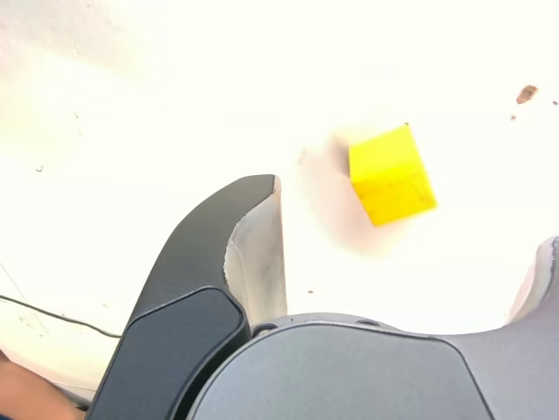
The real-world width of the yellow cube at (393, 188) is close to 4.0 centimetres.
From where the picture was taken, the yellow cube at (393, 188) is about 20.0 centimetres away.
